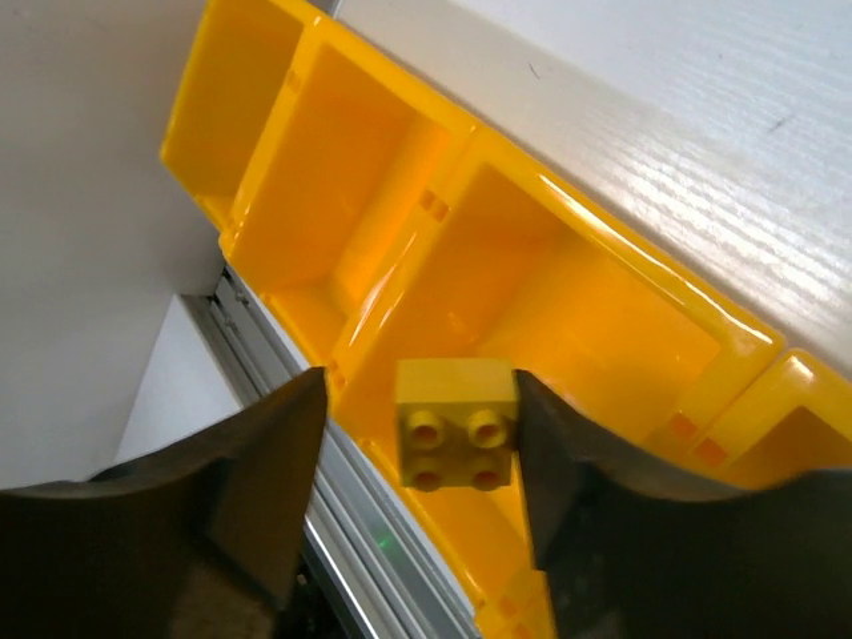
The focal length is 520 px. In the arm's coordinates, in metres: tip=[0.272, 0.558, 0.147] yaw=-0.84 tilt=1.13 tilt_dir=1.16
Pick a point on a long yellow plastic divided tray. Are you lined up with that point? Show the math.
Long yellow plastic divided tray: pixel (406, 232)
Spot straight below the gripper: (417, 382)
Offset right in the picture ≈ -0.041 m
Offset up in the picture ≈ 0.057 m
Picture right, in the arm's axes = (cos(yaw), sin(yaw)) = (cos(-0.84), sin(-0.84)) = (0.667, -0.745)
Picture up, in the arm's axes = (-sin(yaw), cos(yaw)) = (0.745, 0.667)
Move = offset right × picture right + offset up × picture up = -0.041 × (0.667, -0.745) + 0.057 × (0.745, 0.667) = (0.015, 0.069) m
New position = tip + move = (0.272, 0.558) + (0.015, 0.069) = (0.287, 0.627) m
Distance to move = √(0.015² + 0.069²) = 0.071 m
Lined up (within 0.02 m)? 0.071 ≥ 0.02, so no
